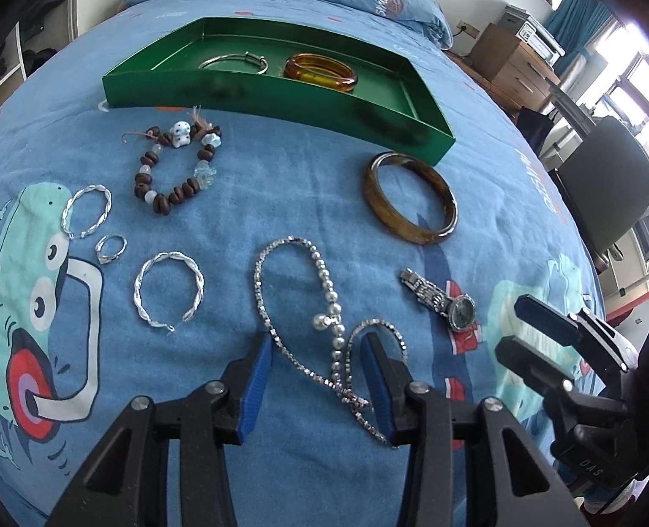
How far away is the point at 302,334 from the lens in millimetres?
118

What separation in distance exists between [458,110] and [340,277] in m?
0.366

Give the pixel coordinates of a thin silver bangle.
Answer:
[233,62]

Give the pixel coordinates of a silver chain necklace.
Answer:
[336,310]

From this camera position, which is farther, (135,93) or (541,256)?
(541,256)

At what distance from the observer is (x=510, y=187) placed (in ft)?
0.820

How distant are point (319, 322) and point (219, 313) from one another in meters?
0.047

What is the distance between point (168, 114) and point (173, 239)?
0.115m

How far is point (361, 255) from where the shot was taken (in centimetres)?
14.2

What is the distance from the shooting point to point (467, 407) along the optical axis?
0.223ft

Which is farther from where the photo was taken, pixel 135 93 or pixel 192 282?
pixel 135 93

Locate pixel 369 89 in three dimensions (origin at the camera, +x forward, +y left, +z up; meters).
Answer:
(0.241, -0.052, 0.196)

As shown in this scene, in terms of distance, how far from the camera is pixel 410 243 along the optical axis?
6.10 inches

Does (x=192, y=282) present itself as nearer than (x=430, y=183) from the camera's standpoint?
Yes

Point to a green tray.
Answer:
[423,131]

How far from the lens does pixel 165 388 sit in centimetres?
9.3

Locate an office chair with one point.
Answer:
(604,196)

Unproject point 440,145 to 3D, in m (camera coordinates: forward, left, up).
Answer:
(0.180, -0.094, 0.095)

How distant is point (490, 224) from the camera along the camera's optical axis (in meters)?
0.197

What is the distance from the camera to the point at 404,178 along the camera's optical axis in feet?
0.585

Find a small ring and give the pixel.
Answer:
(110, 247)

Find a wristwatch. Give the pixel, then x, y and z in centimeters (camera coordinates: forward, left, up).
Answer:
[441, 299], at (14.4, -7.1, -2.1)
